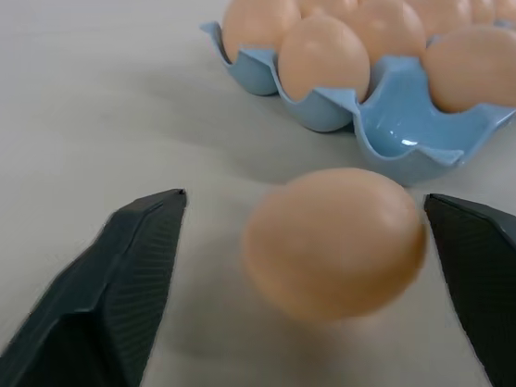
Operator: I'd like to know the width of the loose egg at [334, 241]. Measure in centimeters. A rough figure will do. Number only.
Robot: 5
